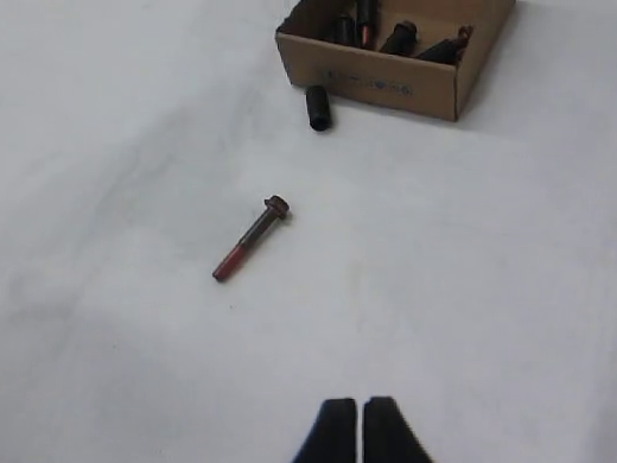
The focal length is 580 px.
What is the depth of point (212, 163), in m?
0.461
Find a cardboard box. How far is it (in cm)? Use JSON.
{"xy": [434, 89], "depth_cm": 42.9}
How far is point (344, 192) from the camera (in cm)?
42.7
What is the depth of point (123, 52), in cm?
54.7
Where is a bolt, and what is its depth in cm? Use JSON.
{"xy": [275, 210], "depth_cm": 41.6}
